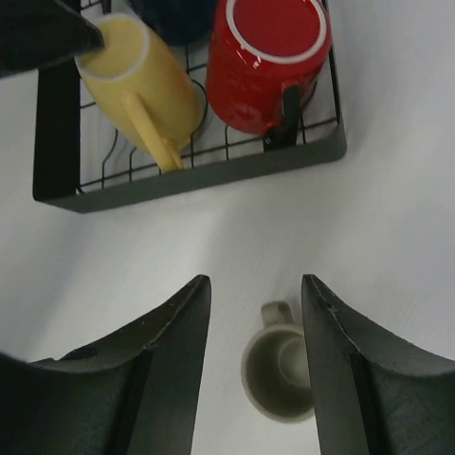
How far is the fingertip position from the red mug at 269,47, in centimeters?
16.8 centimeters
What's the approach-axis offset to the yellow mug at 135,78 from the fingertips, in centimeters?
17.5 centimeters
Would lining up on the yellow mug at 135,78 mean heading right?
no
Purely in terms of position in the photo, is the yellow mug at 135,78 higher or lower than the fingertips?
higher
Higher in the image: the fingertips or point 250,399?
the fingertips
